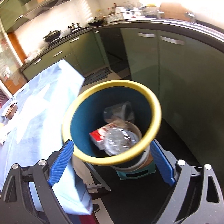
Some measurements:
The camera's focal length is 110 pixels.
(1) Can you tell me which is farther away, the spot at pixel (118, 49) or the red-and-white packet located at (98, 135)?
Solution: The spot at pixel (118, 49) is the more distant one.
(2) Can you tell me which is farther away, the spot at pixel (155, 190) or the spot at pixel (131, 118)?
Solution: The spot at pixel (155, 190) is the more distant one.
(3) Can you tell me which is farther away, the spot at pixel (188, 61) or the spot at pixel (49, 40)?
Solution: The spot at pixel (49, 40) is the more distant one.
